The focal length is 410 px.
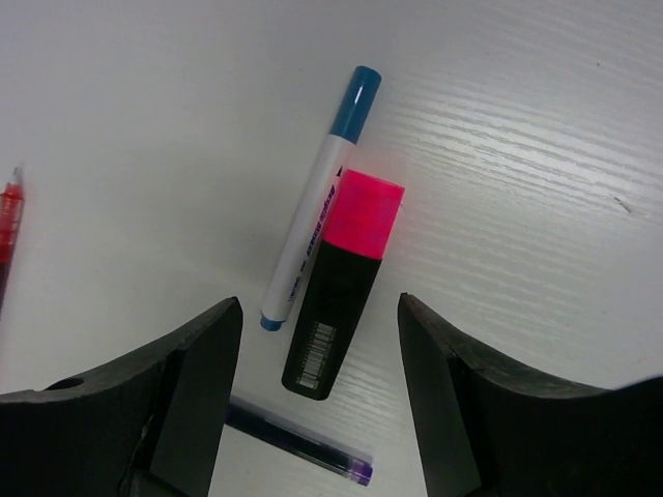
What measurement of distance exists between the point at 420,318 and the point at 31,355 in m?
0.215

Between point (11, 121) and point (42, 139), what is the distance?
0.018 meters

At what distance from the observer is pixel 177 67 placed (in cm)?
18.9

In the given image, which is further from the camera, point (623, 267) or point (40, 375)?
point (40, 375)

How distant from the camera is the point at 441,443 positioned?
93 millimetres

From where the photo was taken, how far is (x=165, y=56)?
0.620ft

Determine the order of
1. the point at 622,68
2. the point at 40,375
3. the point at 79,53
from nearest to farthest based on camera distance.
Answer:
the point at 622,68 < the point at 79,53 < the point at 40,375

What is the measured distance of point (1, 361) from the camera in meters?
0.219

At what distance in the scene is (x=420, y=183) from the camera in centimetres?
18.5

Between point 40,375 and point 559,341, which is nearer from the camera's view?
point 559,341

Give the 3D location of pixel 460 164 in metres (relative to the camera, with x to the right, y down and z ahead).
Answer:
(0.057, -0.039, 0.182)

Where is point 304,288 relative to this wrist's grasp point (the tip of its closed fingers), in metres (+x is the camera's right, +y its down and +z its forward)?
(-0.009, -0.002, 0.048)

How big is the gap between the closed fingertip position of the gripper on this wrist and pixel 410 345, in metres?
0.038

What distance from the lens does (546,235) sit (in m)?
0.182

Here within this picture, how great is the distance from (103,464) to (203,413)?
0.149 feet

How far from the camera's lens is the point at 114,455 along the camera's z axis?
2.56 inches

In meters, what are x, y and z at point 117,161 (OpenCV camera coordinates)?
(-0.105, -0.044, 0.198)

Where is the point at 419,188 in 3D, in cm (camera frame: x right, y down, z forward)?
(3.9, -2.8, 18.5)

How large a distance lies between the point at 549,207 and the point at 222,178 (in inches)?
5.90

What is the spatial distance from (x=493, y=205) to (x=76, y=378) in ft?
0.545

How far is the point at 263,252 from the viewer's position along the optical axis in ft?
0.644

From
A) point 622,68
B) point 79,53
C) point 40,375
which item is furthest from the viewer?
point 40,375

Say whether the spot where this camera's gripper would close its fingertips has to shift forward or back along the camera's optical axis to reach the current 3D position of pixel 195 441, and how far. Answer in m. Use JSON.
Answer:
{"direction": "back", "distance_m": 0.048}

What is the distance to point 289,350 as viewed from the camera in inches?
7.67

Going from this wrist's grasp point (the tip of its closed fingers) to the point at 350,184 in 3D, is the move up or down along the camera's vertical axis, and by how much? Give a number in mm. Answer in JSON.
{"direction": "up", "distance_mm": 48}

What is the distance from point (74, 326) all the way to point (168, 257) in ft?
0.217

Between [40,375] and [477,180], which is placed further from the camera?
[40,375]
